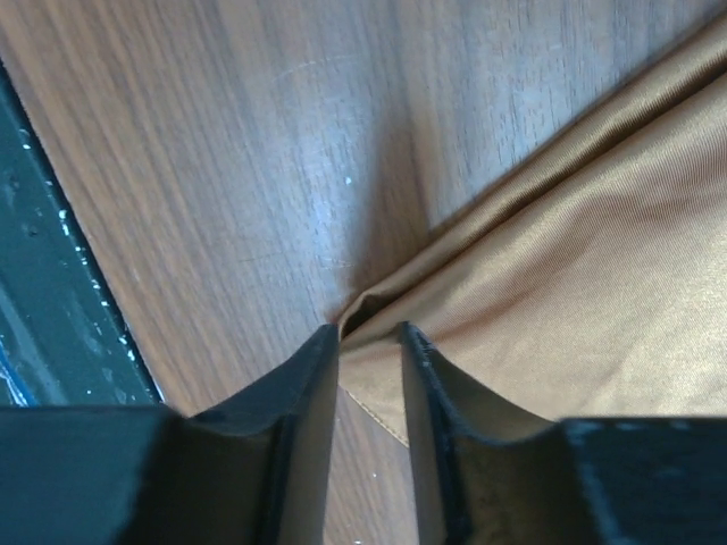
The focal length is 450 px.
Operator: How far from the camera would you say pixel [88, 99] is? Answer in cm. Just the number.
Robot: 15.2
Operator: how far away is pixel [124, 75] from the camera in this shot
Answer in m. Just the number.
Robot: 0.147
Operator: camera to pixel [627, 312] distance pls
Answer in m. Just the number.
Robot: 0.159
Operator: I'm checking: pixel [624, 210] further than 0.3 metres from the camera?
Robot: No.
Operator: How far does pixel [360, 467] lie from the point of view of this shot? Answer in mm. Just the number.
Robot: 205
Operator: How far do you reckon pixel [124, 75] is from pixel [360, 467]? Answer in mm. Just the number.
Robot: 182
